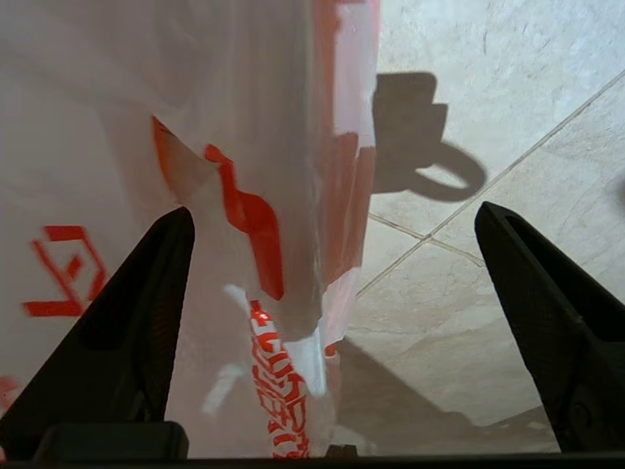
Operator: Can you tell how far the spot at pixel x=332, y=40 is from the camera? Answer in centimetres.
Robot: That's 12.6 cm.
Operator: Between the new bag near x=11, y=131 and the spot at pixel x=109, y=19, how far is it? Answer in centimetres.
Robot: ~5.8 cm
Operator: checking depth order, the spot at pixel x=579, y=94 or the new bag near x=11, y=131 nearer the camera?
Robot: The new bag near x=11, y=131 is closer.
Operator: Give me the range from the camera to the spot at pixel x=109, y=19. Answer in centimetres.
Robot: Close to 12.6 cm.
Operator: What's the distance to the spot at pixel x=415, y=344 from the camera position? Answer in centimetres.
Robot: The depth is 33.3 cm.
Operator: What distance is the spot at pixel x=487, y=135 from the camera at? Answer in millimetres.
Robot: Looks like 191 mm.
